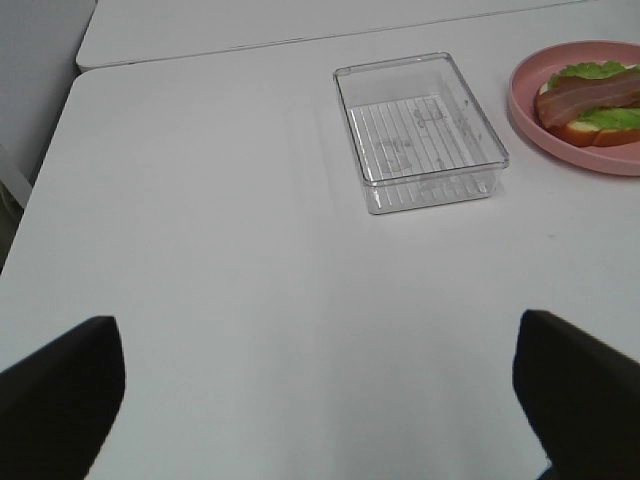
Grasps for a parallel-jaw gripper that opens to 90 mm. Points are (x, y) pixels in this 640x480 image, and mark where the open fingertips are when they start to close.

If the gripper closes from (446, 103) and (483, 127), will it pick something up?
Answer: No

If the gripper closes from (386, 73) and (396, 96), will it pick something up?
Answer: Yes

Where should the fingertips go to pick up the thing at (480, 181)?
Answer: [[438, 116], [490, 112]]

